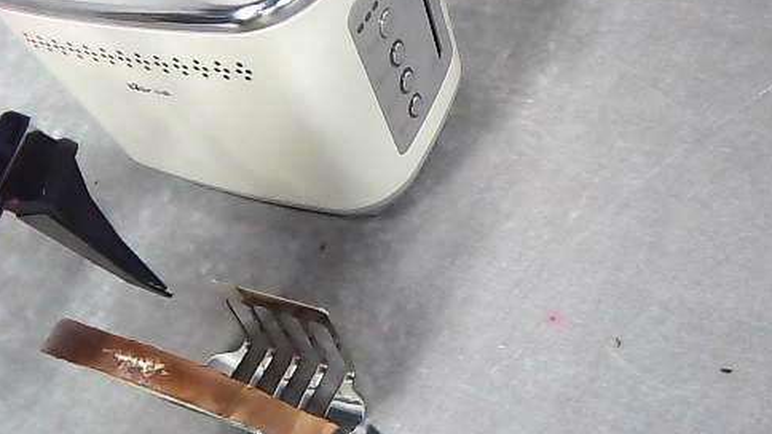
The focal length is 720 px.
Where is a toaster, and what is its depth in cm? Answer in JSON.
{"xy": [270, 63], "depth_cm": 34.2}
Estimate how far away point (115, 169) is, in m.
0.563
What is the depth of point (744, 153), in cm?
41.1
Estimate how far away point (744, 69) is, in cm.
43.5
